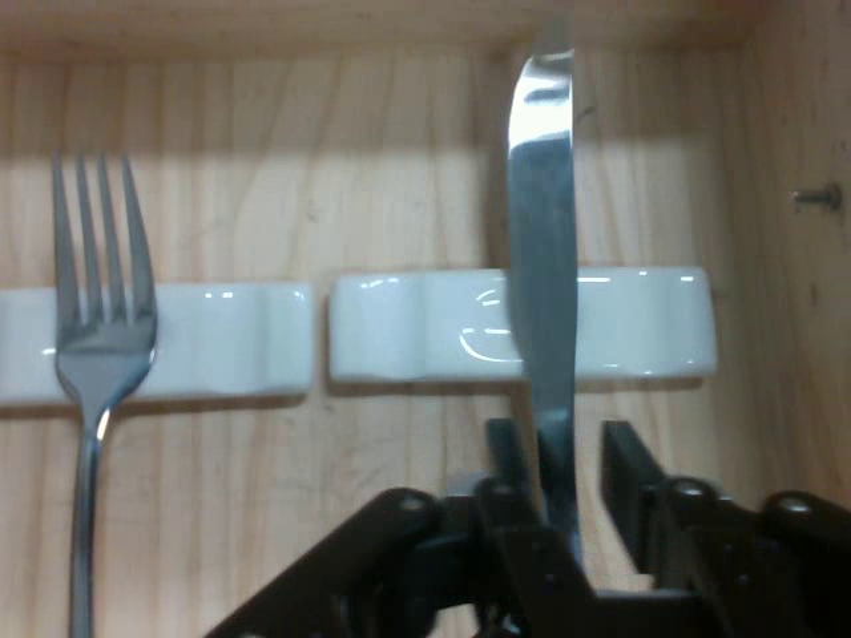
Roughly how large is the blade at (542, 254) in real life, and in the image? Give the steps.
Actual span ≈ 14.4 cm
Endpoints: (540, 42), (545, 496)
Span in the image = √((545 - 540)² + (496 - 42)²) = 454 px
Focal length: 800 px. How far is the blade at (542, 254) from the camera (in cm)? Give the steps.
Depth = focal length · actual span / span in the image = 800 · 14.4 / 454 = 25.4 cm
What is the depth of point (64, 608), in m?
0.23
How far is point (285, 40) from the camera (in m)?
0.26
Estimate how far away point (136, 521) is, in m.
0.23
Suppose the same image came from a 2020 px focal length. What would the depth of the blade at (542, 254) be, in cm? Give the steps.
Depth = focal length · actual span / span in the image = 2020 · 14.4 / 454 = 64.1 cm
